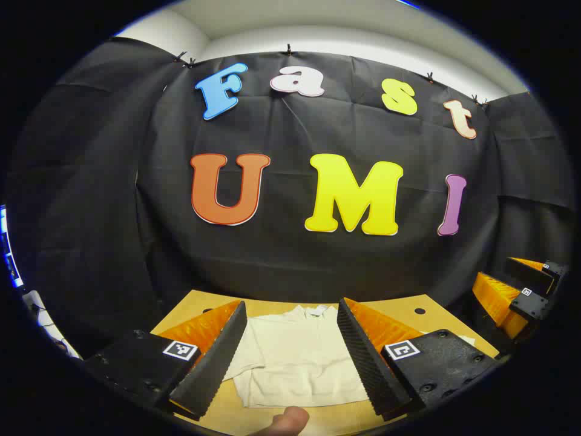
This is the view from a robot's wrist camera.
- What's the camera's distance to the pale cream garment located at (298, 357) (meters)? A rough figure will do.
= 0.37
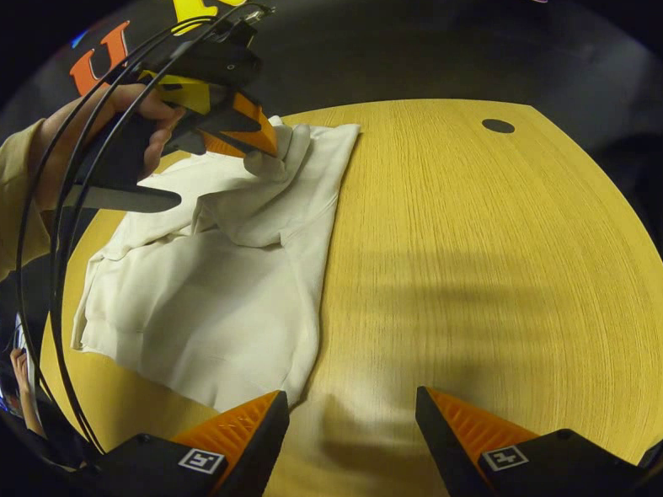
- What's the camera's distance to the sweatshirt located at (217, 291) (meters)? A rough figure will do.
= 0.25
